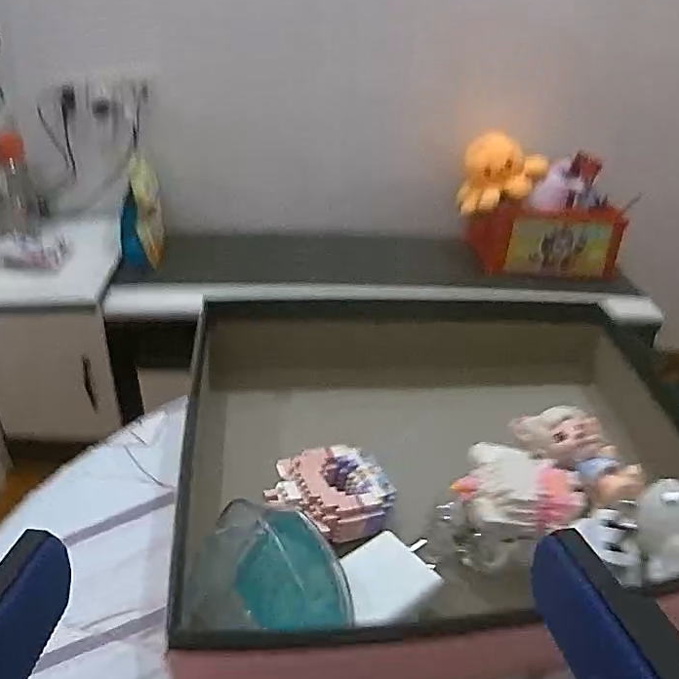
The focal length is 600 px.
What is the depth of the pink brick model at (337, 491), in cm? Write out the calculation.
Actual span ≈ 5.8 cm
Opposite edges: (284, 459), (387, 522)
Span in pixels = √((387 − 284)² + (522 − 459)²) = 121 px
Depth = focal length × actual span / span in pixels = 600 × 5.8 / 121 = 28.8 cm
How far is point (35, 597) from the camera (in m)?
0.091
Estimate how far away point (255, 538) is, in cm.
24.8
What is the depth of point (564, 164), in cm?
114.1
